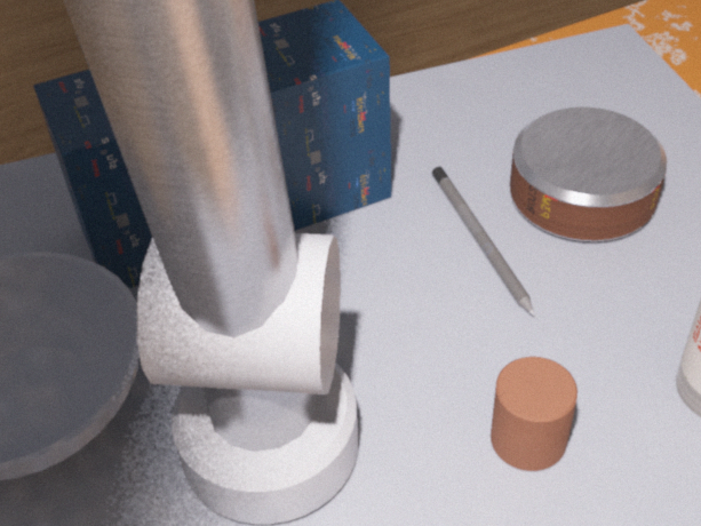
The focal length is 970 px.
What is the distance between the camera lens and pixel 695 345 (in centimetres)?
43.9

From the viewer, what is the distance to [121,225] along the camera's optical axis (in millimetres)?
498

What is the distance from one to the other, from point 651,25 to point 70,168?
432 millimetres

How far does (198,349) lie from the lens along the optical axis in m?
0.36

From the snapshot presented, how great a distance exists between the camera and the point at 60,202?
581mm

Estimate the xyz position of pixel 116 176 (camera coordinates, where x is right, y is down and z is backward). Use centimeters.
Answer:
(-11.5, -4.2, -47.6)

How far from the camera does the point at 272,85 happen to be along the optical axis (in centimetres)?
48.6

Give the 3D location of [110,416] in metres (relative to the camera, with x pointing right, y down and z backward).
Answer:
(-0.106, 0.068, -0.431)

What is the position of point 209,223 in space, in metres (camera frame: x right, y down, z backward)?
(-0.043, -0.012, -0.299)

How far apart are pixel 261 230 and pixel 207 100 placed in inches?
2.53

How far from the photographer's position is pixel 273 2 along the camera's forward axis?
1.87 metres

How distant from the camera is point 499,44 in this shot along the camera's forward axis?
1.75m

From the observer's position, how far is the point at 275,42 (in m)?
0.51

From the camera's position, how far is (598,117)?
56.1 cm
